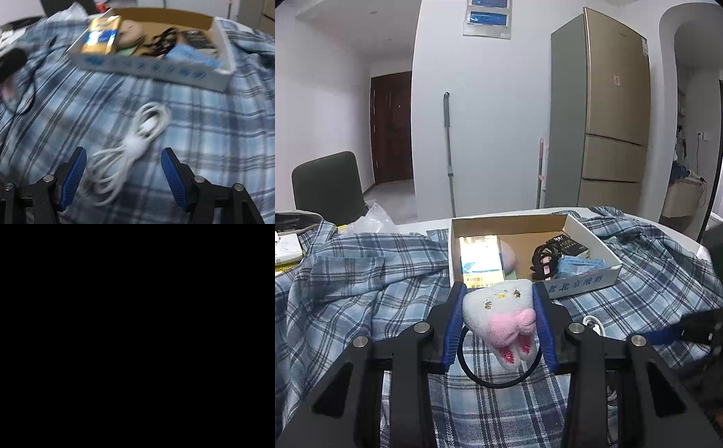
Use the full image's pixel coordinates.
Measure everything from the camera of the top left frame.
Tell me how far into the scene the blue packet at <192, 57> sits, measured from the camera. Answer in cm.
Approx. 18.0 cm

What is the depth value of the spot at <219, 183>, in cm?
Approx. 12.2 cm

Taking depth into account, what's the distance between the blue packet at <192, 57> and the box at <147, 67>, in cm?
Approx. 6.5 cm

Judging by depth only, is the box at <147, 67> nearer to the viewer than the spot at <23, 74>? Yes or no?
Yes

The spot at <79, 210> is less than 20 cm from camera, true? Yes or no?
Yes

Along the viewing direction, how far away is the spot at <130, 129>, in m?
Approx. 0.162 m

